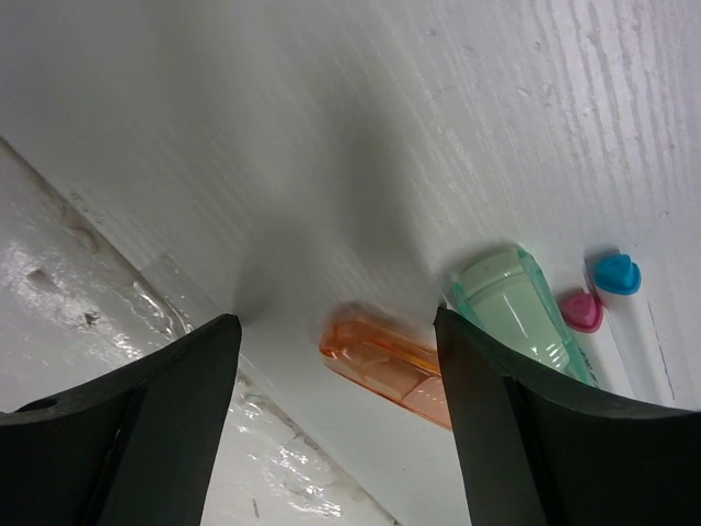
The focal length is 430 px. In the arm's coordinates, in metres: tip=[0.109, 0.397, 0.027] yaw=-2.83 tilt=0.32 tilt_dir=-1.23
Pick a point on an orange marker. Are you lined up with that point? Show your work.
Orange marker: at (383, 367)
Spot straight below the gripper: (337, 321)
Gap right in the picture ~ 0.016 m
Gap up in the picture ~ -0.013 m
Picture right, in the arm's axes = (cos(yaw), sin(yaw)) = (cos(-2.83), sin(-2.83)) = (-0.952, -0.307)
Picture up, in the arm's axes = (-sin(yaw), cos(yaw)) = (0.307, -0.952)
Move = gap right * picture right + gap up * picture up = 0.016 * (-0.952, -0.307) + (-0.013) * (0.307, -0.952) = (-0.019, 0.007) m
Goal = tip + move = (0.109, 0.397) + (-0.019, 0.007) = (0.090, 0.404) m
Distance to move = sqrt((-0.019)**2 + 0.007**2) = 0.02025 m
Lined up (within 0.02 m)? 0.02025 >= 0.02, so no
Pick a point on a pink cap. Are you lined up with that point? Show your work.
Pink cap: at (581, 312)
Spot straight below the gripper: (337, 321)
Gap right in the picture ~ 0.080 m
Gap up in the picture ~ 0.007 m
Picture right, in the arm's axes = (cos(yaw), sin(yaw)) = (cos(-2.83), sin(-2.83)) = (-0.952, -0.307)
Picture up, in the arm's axes = (-sin(yaw), cos(yaw)) = (0.307, -0.952)
Move = gap right * picture right + gap up * picture up = 0.080 * (-0.952, -0.307) + 0.007 * (0.307, -0.952) = (-0.074, -0.031) m
Goal = tip + move = (0.109, 0.397) + (-0.074, -0.031) = (0.035, 0.366) m
Distance to move = sqrt((-0.074)**2 + (-0.031)**2) = 0.080 m
Lined up (within 0.02 m)? 0.080 >= 0.02, so no
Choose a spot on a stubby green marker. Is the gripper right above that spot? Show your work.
Stubby green marker: at (514, 299)
Spot straight below the gripper: (337, 321)
Gap right in the picture ~ 0.055 m
Gap up in the picture ~ 0.016 m
Picture right, in the arm's axes = (cos(yaw), sin(yaw)) = (cos(-2.83), sin(-2.83)) = (-0.952, -0.307)
Picture up, in the arm's axes = (-sin(yaw), cos(yaw)) = (0.307, -0.952)
Move = gap right * picture right + gap up * picture up = 0.055 * (-0.952, -0.307) + 0.016 * (0.307, -0.952) = (-0.047, -0.032) m
Goal = tip + move = (0.109, 0.397) + (-0.047, -0.032) = (0.062, 0.365) m
Distance to move = sqrt((-0.047)**2 + (-0.032)**2) = 0.057 m
Lined up (within 0.02 m)? 0.057 >= 0.02, so no
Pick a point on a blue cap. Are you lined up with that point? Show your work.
Blue cap: at (616, 275)
Spot straight below the gripper: (337, 321)
Gap right in the picture ~ 0.086 m
Gap up in the picture ~ 0.023 m
Picture right, in the arm's axes = (cos(yaw), sin(yaw)) = (cos(-2.83), sin(-2.83)) = (-0.952, -0.307)
Picture up, in the arm's axes = (-sin(yaw), cos(yaw)) = (0.307, -0.952)
Move = gap right * picture right + gap up * picture up = 0.086 * (-0.952, -0.307) + 0.023 * (0.307, -0.952) = (-0.075, -0.048) m
Goal = tip + move = (0.109, 0.397) + (-0.075, -0.048) = (0.034, 0.349) m
Distance to move = sqrt((-0.075)**2 + (-0.048)**2) = 0.089 m
Lined up (within 0.02 m)? 0.089 >= 0.02, so no
